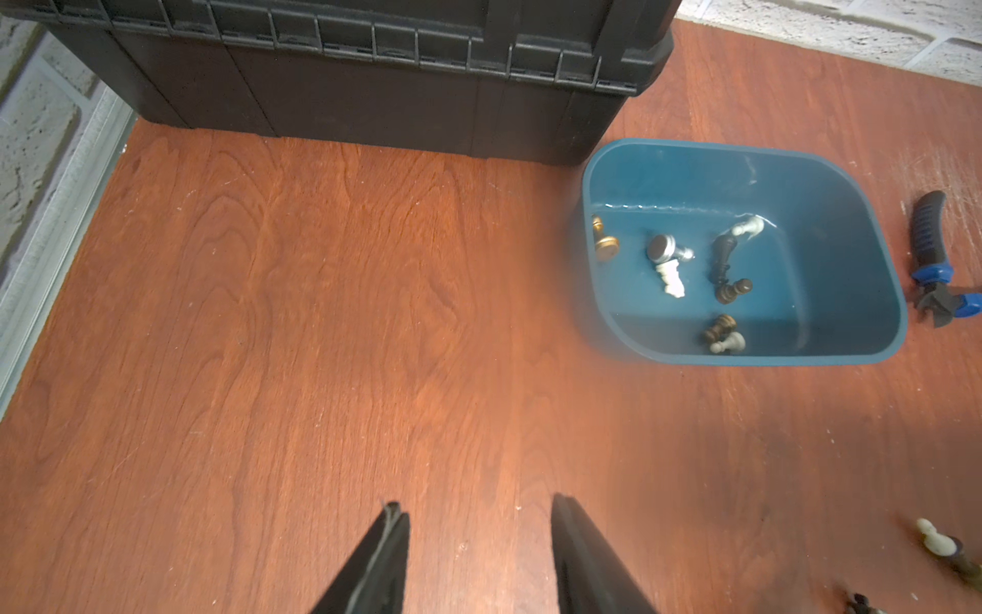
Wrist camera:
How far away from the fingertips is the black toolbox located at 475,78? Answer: 24.3 cm
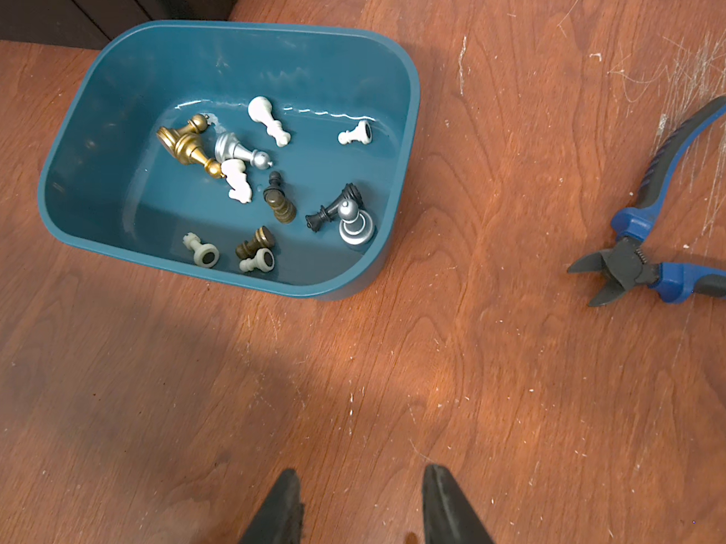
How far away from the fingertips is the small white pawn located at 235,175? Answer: 25.1 cm
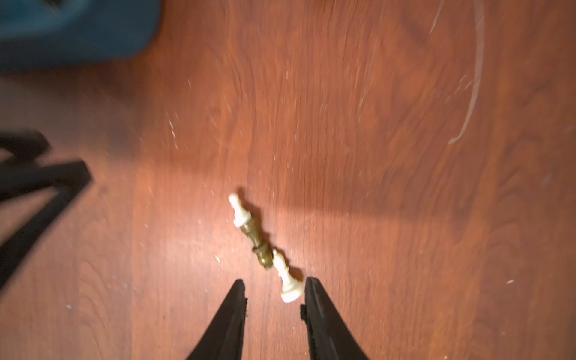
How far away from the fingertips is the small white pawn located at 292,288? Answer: 8.7 cm
